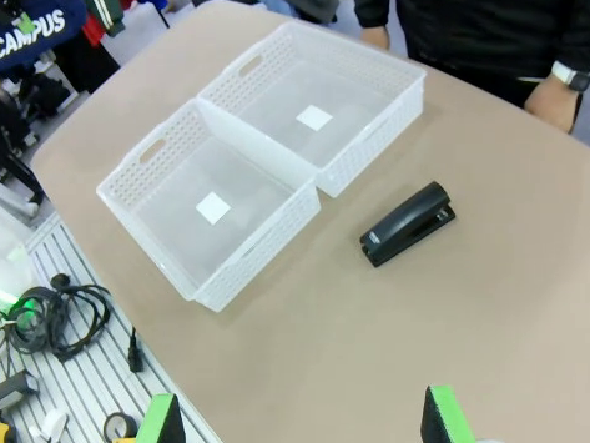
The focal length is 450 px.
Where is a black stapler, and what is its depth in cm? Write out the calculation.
Pixel: (424, 212)
Opposite edges: (366, 253), (448, 196)
Span in pixels = √((448 − 366)² + (253 − 196)²) = 100 px
Actual span ≈ 11.4 cm
Distance from the camera = focal length × actual span / span in pixels = 450 × 11.4 / 100 = 51.3 cm
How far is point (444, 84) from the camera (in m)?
0.626
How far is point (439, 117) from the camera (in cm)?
60.0
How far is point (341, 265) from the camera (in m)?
0.546
